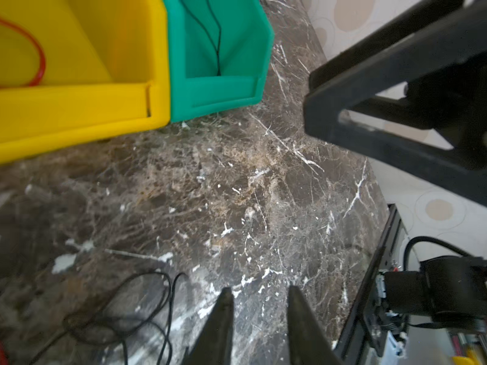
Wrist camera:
Viewed in portrait after an anticlockwise quarter-turn, does the yellow bin at (101, 95) lie toward the top or bottom?

bottom

Assuming x increases rightward, does the yellow bin at (101, 95) have a larger x-coordinate than the image's centre pixel?

no

